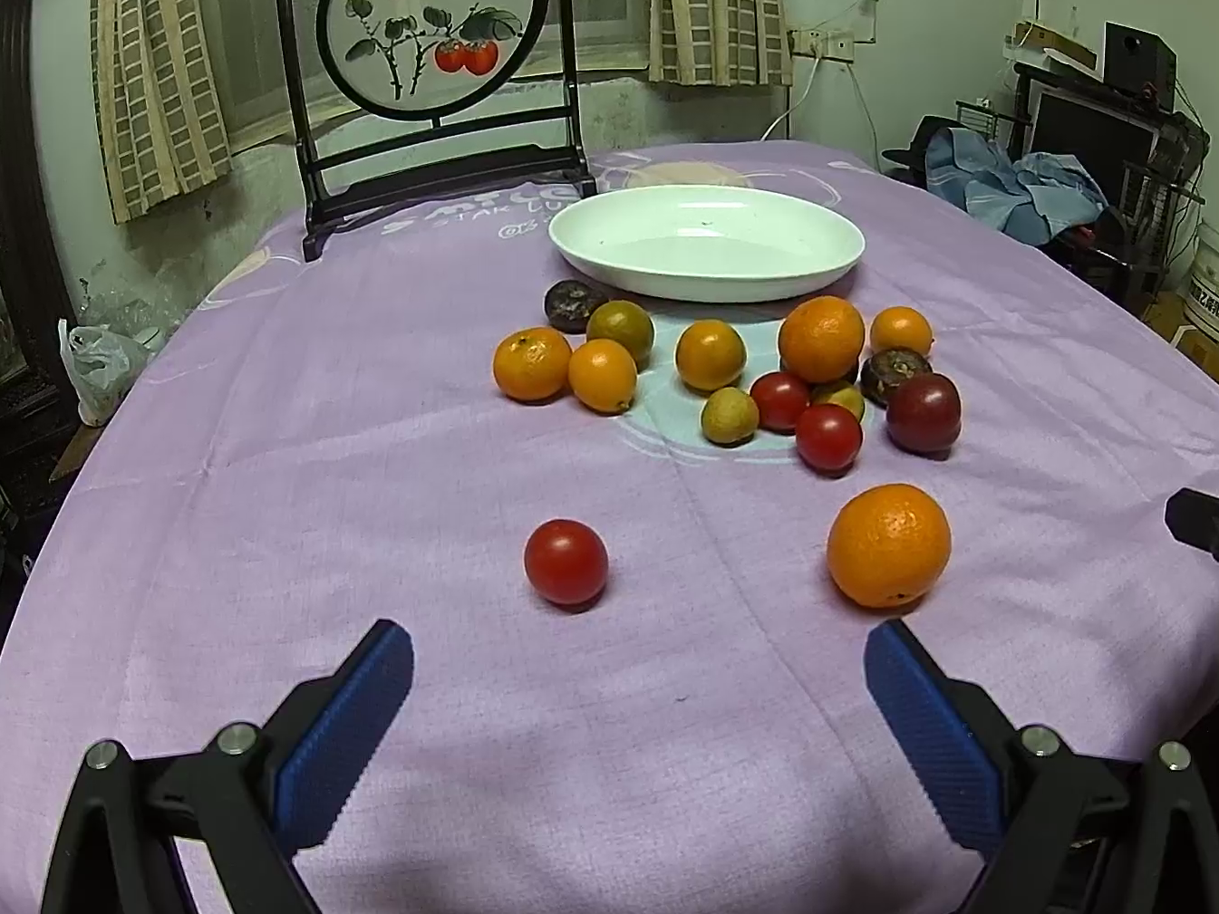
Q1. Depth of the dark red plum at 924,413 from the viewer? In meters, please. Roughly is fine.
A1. 0.23 meters

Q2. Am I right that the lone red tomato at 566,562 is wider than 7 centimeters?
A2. No

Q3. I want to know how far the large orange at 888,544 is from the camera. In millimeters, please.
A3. 165 millimeters

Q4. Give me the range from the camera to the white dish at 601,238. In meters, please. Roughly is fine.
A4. 0.46 meters

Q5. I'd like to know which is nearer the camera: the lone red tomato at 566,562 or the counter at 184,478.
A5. The lone red tomato

